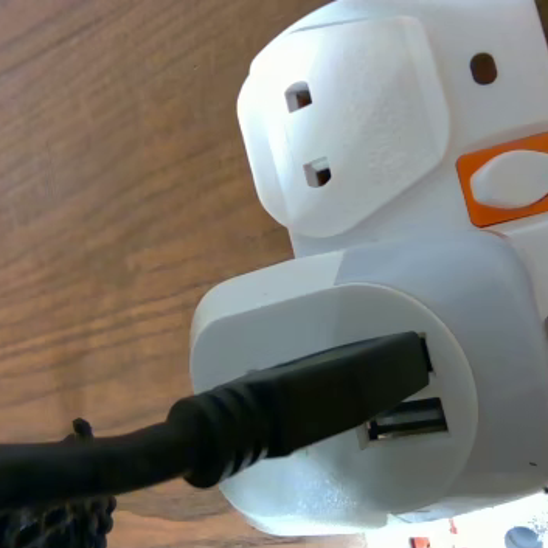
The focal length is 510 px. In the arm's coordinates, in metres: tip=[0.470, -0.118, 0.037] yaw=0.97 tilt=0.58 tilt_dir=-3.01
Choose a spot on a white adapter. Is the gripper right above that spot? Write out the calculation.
White adapter: at (433, 286)
Going straight down, the gripper lands at: (337, 462)
Offset right in the picture ≈ 0.021 m
Offset up in the picture ≈ 0.034 m
Picture right, in the arm's axes = (cos(yaw), sin(yaw)) = (cos(0.97), sin(0.97)) = (0.565, 0.825)
Picture up, in the arm's axes = (-sin(yaw), cos(yaw)) = (-0.825, 0.565)
Move = offset right × picture right + offset up × picture up = 0.021 × (0.565, 0.825) + 0.034 × (-0.825, 0.565) = (-0.016, 0.037) m
Goal = tip + move = (0.470, -0.118) + (-0.016, 0.037) = (0.454, -0.081) m
Distance to move = √((-0.016)² + 0.037²) = 0.040 m
Lined up (within 0.02 m)? 0.040 ≥ 0.02, so no
